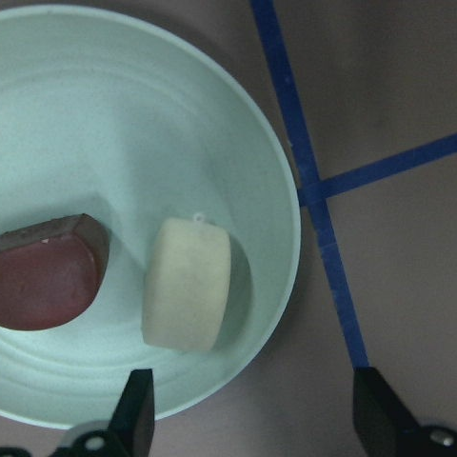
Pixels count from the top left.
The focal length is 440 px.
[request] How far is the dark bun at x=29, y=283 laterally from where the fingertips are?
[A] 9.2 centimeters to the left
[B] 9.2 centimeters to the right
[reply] A
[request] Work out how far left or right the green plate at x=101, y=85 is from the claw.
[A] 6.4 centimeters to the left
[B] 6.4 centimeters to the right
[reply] A
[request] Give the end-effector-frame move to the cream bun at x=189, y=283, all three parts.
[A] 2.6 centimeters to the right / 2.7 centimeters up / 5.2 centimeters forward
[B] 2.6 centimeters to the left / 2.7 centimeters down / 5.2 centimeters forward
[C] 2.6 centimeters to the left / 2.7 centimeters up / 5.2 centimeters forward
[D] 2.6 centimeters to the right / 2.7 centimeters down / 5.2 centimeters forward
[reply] C
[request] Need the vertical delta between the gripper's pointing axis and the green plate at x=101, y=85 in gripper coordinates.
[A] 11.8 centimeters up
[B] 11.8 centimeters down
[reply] A
